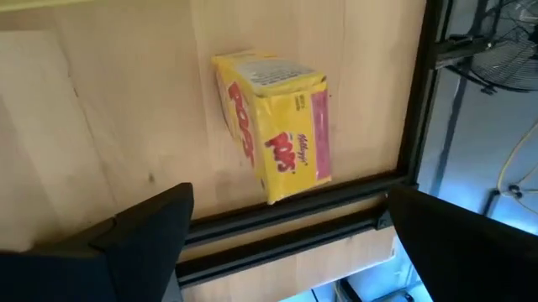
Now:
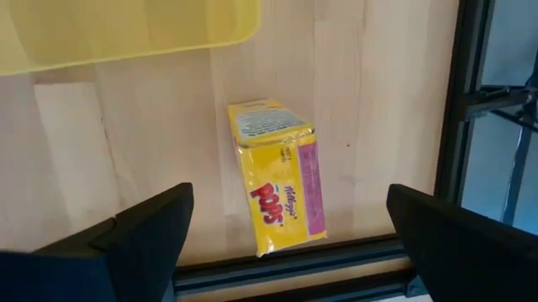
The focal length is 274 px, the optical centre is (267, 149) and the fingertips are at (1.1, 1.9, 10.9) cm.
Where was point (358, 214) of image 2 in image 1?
[338, 161]
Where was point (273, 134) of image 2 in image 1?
[286, 82]
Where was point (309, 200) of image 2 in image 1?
[319, 146]
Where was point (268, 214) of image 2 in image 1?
[282, 162]
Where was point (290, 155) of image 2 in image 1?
[304, 103]
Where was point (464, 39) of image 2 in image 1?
out of view
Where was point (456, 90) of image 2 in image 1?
[428, 39]
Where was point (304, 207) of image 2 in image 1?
[315, 154]
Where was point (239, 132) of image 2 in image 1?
[248, 82]
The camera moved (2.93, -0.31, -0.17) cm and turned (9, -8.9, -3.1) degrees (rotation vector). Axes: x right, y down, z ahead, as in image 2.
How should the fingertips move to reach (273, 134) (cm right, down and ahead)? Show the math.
Same point in image 1: (286, 82)
Lens distortion: small
Corrected for the turn = (286, 82) rotated by (-9, 8.9, 3.1) degrees = (331, 128)
Disparity in x = 331 - 273 = 58 px
Pixels from centre = 331 - 267 = 64 px
Depth = (focal length * move right - pixels from centre * move ahead) / disparity = (274 * 2.93 - 64 * (-0.17)) / 58 = (802.82 - (-10.88)) / 58 = 813.7 / 58 = 14.0 cm
Right of the camera = (x - centre x) * depth / focal length = (273 - 267) * 14.0 / 274 = 0.3 cm
Down from the camera = (y - centre y) * depth / focal length = (134 - 149) * 14.0 / 274 = -0.8 cm
From the fingertips = (right, down, depth) - fingertips = (0.3, -0.8, 14.0) - (1.1, 1.9, 10.9) = (-0.8, -2.7, 3.1) cm
Between the fingers? no
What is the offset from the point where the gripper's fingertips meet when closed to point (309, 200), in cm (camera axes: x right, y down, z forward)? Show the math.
Same point in image 1: (319, 146)
Lens distortion: small
Corrected for the turn = (319, 146) rotated by (-9, 8.9, 3.1) degrees = (365, 194)
Disparity in x = 365 - 309 = 56 px
Pixels from centre = 365 - 267 = 98 px
Depth = (focal length * move right - pixels from centre * move ahead) / disparity = (274 * 2.93 - 98 * (-0.17)) / 56 = (802.82 - (-16.66)) / 56 = 819.48 / 56 = 14.6 cm
Right of the camera = (x - centre x) * depth / focal length = (309 - 267) * 14.6 / 274 = 2.2 cm
Down from the camera = (y - centre y) * depth / focal length = (200 - 149) * 14.6 / 274 = 2.7 cm
From the fingertips = (right, down, depth) - fingertips = (2.2, 2.7, 14.6) - (1.1, 1.9, 10.9) = (1.1, 0.8, 3.7) cm
Between the fingers? no
